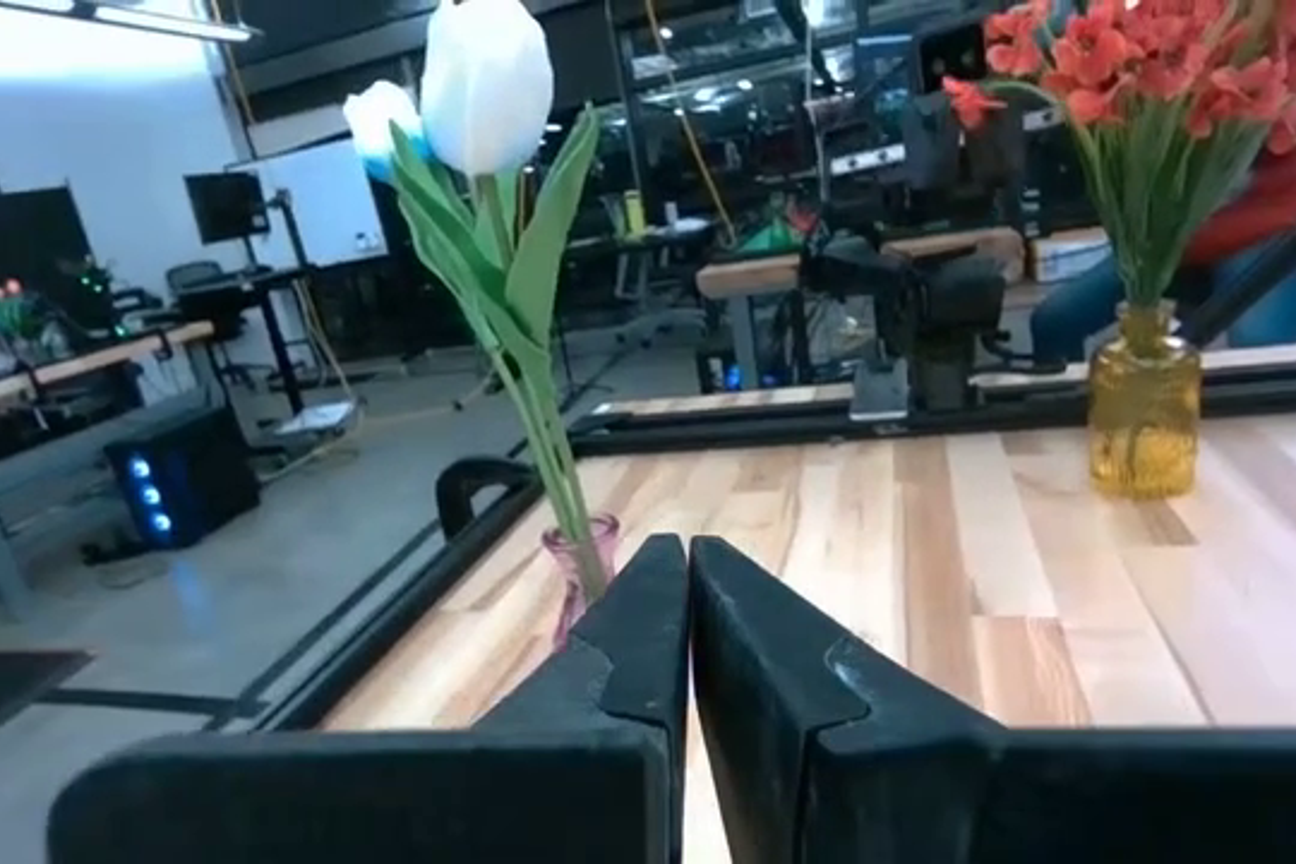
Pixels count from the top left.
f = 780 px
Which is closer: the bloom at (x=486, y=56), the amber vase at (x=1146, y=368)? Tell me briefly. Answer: The bloom is closest.
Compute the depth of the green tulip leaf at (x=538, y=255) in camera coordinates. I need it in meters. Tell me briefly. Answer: The camera is 0.255 meters from the green tulip leaf at (x=538, y=255).
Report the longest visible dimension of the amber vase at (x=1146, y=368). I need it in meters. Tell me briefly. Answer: Roughly 0.128 meters at its longest.
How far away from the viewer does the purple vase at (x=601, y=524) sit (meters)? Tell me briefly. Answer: 0.377 meters from the camera.
